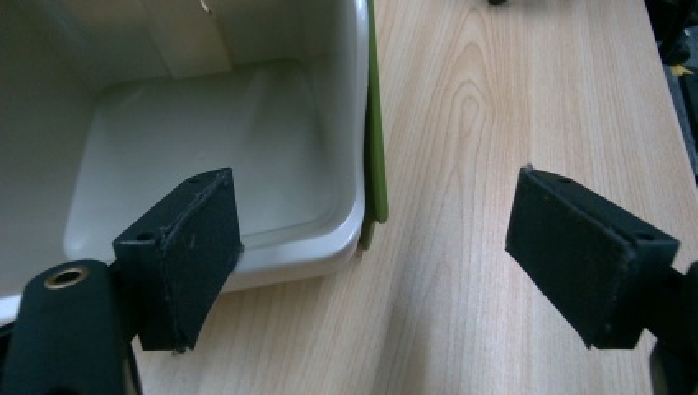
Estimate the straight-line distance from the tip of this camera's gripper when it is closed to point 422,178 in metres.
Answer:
0.079

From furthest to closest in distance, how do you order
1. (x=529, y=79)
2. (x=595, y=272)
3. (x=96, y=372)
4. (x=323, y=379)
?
(x=529, y=79)
(x=323, y=379)
(x=595, y=272)
(x=96, y=372)

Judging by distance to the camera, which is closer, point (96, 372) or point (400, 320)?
point (96, 372)

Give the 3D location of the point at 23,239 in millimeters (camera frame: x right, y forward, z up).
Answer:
(-137, 149, -18)

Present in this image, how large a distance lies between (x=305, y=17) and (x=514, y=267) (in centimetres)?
16.6

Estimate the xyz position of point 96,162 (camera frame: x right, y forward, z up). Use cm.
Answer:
(-13.6, 19.2, 1.9)

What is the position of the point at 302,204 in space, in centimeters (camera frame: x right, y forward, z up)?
(-2.2, 17.6, -0.4)

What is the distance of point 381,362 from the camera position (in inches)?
5.57

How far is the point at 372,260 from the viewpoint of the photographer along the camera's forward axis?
0.163 metres

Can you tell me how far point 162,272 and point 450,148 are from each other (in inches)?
6.38

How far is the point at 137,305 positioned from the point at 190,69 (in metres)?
0.188

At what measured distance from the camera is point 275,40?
0.212 meters

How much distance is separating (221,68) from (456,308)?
19.0 centimetres

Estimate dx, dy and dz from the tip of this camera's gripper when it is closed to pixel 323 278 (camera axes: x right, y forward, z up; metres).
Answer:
(-0.021, 0.046, -0.030)

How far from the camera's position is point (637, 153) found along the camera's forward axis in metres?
0.191

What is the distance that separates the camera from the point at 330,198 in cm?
17.5

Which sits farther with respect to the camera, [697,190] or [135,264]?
[697,190]

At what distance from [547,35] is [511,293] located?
185mm

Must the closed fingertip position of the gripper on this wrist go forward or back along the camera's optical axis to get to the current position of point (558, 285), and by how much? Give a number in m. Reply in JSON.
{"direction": "back", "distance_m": 0.031}

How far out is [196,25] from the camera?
0.635 feet

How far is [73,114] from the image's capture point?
0.195m

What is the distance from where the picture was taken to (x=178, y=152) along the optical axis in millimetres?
194

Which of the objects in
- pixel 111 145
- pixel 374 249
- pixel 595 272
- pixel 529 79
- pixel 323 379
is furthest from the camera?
pixel 529 79

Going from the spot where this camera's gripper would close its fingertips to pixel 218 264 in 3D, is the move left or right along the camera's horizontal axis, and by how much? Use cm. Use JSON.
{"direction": "left", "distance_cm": 4.2}

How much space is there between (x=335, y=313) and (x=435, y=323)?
0.042 metres

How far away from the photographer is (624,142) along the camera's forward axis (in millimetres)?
194

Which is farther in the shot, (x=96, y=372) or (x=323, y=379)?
(x=323, y=379)
